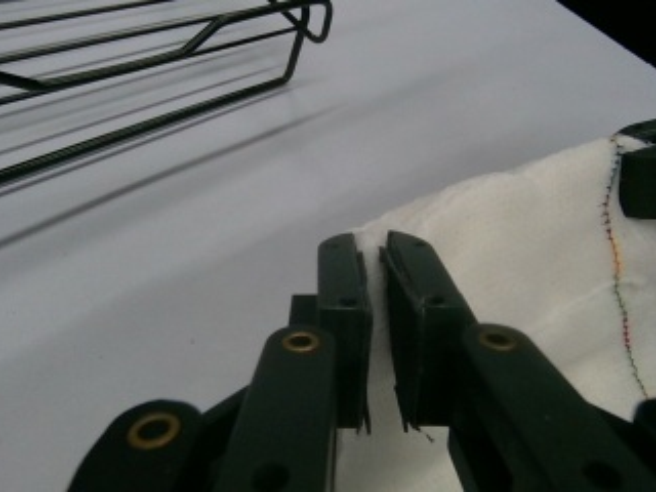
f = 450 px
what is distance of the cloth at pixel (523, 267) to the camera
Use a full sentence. The cloth at pixel (523, 267) is at a depth of 11.2 centimeters.
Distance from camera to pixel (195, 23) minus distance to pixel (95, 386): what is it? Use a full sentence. With pixel (95, 386) set to zero depth, pixel (195, 23) sits at 10.7 centimeters.
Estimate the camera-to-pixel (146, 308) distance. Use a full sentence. The camera sees pixel (146, 308) at a depth of 14.5 centimeters.
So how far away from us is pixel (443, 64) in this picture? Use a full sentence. The range from the camera to pixel (443, 64) is 29.0 centimeters.
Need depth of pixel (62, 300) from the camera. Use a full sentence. The z-distance from the camera to pixel (62, 300) is 14.0 centimeters.
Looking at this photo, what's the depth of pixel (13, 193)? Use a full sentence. The camera is separated from pixel (13, 193) by 15.6 centimeters.
